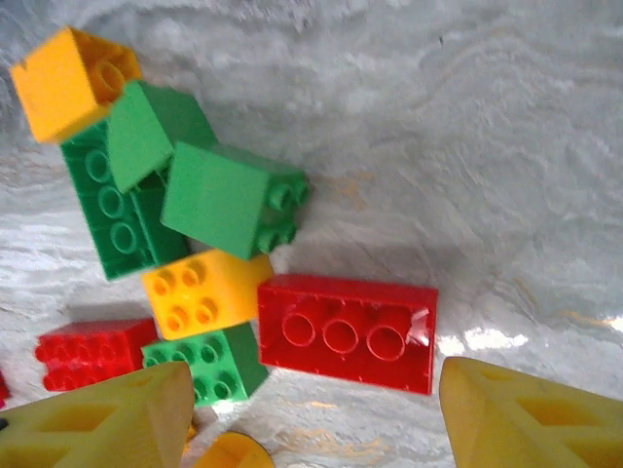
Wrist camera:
Question: As pictured, are the gripper fingers to the left or the right of the big green brick at x=228, y=370? Return JSON.
Answer: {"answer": "right"}

Question: Which of the orange cube at x=70, y=80 and the green sloped brick at x=150, y=117 is the closer one to the gripper's fingertips? Return JSON.
Answer: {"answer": "green sloped brick"}

Question: Image-space vertical direction needed to move the big green brick at x=228, y=370 onto the orange cube at x=70, y=80: up or down? Return JSON.
Answer: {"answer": "up"}

